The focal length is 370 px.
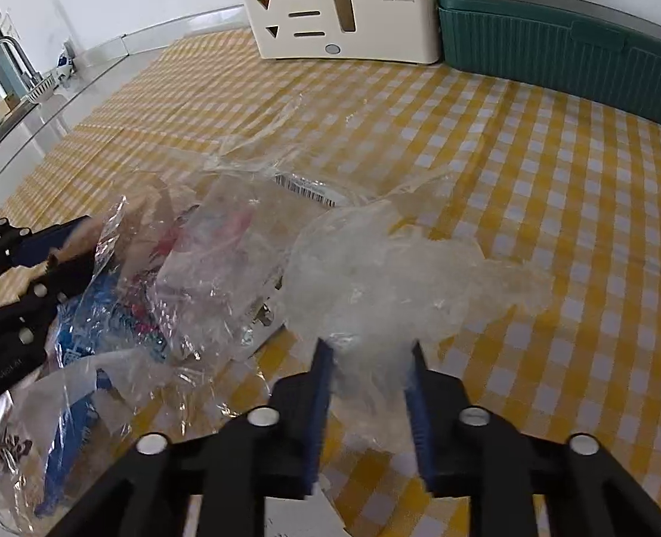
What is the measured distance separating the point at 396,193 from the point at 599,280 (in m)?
0.121

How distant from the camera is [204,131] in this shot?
0.994ft

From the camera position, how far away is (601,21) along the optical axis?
0.548 ft

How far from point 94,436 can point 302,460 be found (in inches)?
6.19

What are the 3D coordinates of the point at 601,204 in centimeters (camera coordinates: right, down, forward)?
(15.5, -3.6, 16.7)

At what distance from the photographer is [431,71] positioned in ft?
0.922

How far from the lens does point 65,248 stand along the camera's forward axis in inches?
6.44

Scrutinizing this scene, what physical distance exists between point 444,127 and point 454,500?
22.2 cm

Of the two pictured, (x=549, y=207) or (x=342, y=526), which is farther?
(x=549, y=207)

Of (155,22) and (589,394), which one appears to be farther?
(155,22)

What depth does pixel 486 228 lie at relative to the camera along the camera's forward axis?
0.177 meters

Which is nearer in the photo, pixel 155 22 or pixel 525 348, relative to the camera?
pixel 525 348

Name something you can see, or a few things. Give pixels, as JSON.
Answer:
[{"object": "sink", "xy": [6, 130]}]

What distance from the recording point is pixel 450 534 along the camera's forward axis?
104 millimetres

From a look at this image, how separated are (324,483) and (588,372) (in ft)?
0.388

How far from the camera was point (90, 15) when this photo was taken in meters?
0.634

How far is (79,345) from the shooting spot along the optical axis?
0.160 metres

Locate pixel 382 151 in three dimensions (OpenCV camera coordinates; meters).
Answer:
(0.033, -0.076, 0.229)
